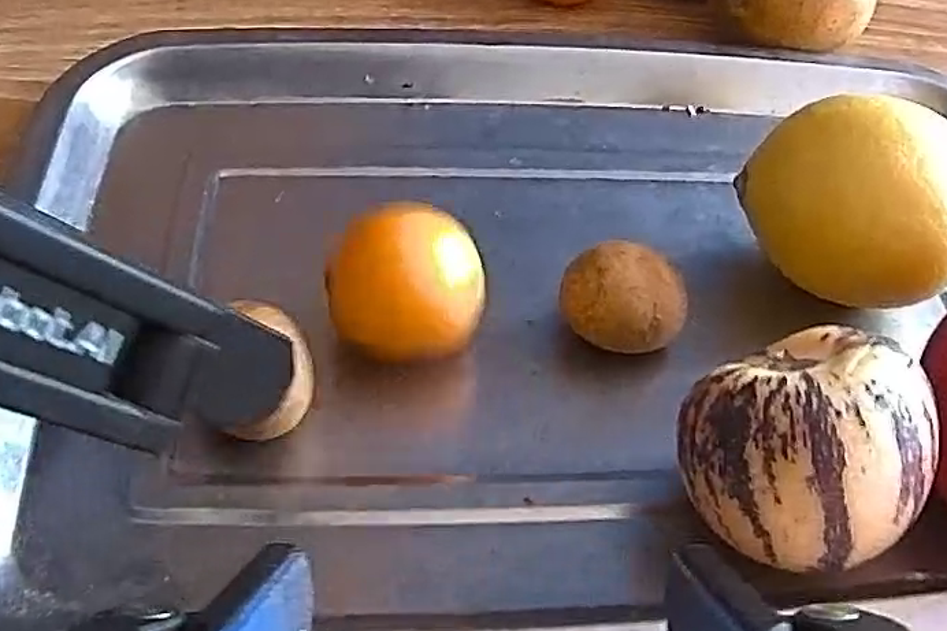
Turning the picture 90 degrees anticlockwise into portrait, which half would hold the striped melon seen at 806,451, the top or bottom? Top
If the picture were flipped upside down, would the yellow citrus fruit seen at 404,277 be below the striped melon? Yes
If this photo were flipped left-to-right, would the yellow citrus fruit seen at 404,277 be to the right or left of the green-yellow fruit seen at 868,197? Right
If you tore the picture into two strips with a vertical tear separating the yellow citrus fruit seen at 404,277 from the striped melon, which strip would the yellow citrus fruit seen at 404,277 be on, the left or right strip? Left
